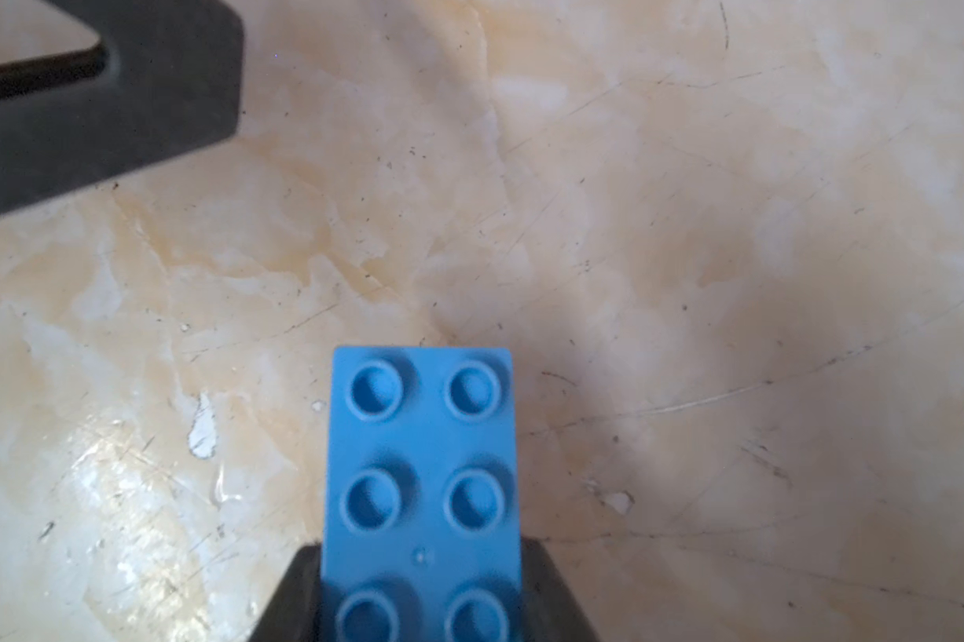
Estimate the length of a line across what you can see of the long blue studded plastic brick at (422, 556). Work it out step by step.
Physical size ≈ 3.0 cm
Opposite edges: (323, 556), (519, 556)
Size in the image = 519 - 323 = 196 px
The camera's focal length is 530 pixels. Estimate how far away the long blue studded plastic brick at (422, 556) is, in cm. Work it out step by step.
Depth = focal length × physical size / size in the image = 530 × 3.0 / 196 = 8.1 cm
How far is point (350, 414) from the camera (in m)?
0.086
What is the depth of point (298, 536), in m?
0.144
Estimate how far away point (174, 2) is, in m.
0.061
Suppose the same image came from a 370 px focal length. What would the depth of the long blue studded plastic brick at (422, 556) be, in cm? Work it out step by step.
Depth = focal length × physical size / size in the image = 370 × 3.0 / 196 = 5.7 cm
